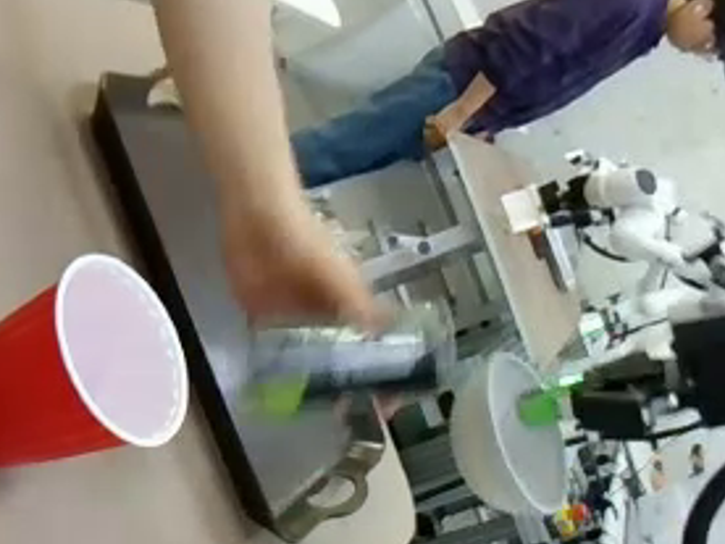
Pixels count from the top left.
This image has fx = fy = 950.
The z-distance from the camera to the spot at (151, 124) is 76.9 centimeters.
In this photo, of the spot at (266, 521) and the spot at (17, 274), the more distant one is the spot at (266, 521).
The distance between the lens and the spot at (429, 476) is 204.0 centimeters.
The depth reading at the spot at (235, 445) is 68.8 centimeters.
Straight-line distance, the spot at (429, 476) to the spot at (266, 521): 138.9 centimeters.
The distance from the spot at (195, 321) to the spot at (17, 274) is 16.9 centimeters.
